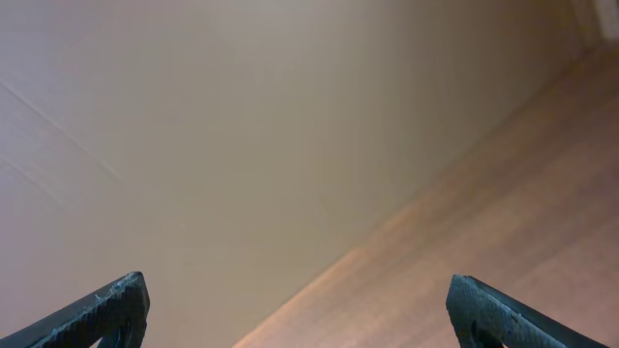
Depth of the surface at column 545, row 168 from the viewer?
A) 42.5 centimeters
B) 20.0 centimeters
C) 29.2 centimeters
A) 42.5 centimeters

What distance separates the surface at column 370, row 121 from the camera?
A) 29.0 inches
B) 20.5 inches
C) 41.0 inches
B) 20.5 inches

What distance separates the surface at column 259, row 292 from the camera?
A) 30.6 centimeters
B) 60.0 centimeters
B) 60.0 centimeters

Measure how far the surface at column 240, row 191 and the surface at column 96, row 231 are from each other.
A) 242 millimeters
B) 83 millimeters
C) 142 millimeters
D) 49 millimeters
A) 242 millimeters

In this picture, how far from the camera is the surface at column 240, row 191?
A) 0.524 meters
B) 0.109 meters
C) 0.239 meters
A) 0.524 meters

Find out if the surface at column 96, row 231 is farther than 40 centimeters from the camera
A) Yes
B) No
A) Yes

